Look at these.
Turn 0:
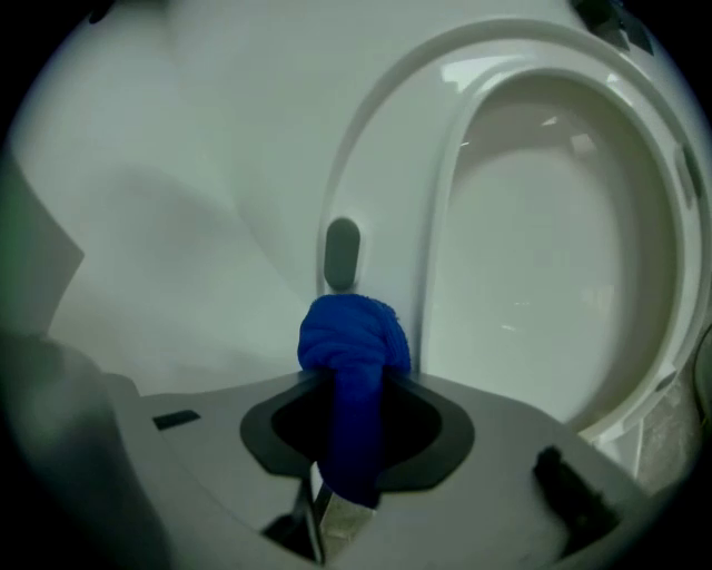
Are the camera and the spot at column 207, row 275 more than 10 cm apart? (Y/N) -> Y
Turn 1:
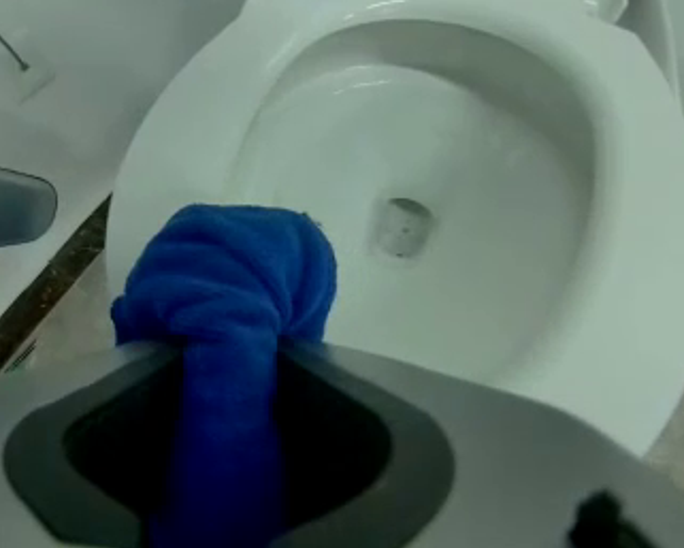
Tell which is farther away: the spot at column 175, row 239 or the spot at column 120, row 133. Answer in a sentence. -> The spot at column 120, row 133 sits farther back.
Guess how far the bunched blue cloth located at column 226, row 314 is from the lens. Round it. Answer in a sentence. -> The depth is 10 cm.
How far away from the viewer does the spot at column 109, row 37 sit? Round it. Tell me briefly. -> Maybe 38 cm.
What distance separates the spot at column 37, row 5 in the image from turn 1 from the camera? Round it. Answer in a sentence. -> The spot at column 37, row 5 in the image from turn 1 sits about 23 cm away.
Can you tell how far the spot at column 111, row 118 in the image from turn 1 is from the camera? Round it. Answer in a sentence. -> It's about 49 cm away.
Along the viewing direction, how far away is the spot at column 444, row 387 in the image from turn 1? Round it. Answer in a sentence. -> It's about 9 cm away.
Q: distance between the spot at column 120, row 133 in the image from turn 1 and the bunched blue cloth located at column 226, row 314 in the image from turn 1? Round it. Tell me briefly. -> Roughly 68 cm in a straight line.
